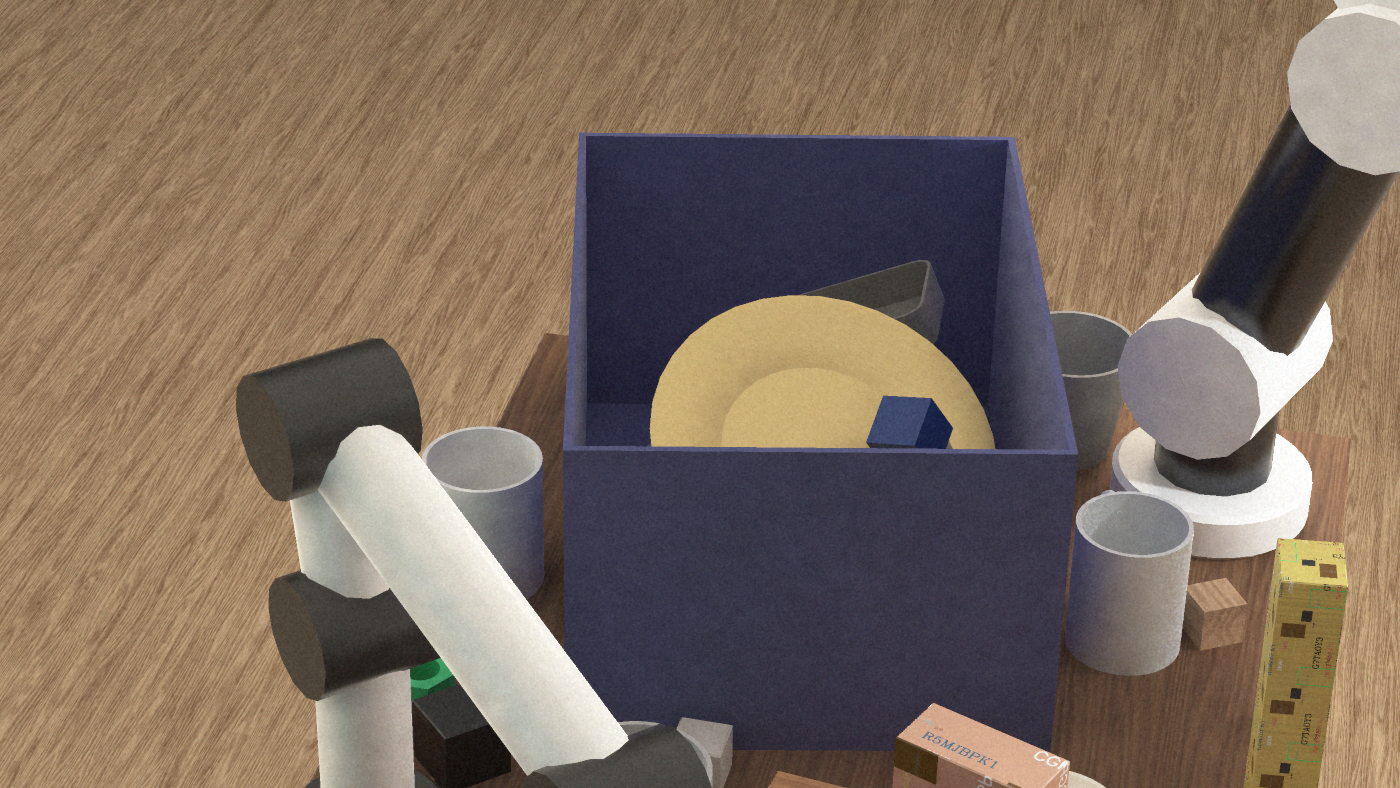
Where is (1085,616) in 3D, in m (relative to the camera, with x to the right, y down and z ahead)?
(0.246, 0.142, 2.027)

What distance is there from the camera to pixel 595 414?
228.4 cm

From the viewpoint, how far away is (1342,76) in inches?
75.15

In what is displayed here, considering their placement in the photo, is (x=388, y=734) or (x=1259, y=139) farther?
(x=1259, y=139)

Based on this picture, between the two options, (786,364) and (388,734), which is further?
(786,364)

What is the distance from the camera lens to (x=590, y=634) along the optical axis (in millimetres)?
1917

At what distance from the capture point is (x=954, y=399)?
2.07 m

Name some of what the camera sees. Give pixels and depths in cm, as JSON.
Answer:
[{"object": "cube", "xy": [456, 740], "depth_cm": 190.5}]

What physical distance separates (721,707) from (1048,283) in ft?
5.88

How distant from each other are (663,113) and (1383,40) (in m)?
2.19

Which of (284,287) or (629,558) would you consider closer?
(629,558)

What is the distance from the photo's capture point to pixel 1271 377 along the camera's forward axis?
2.08 metres

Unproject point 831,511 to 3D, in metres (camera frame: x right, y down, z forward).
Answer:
(0.077, 0.069, 1.870)

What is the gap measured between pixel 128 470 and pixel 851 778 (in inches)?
60.51

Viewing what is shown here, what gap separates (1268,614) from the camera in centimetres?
185.5

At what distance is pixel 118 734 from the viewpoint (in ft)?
9.63

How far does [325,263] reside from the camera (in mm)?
3681

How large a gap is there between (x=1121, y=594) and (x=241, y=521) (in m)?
1.43
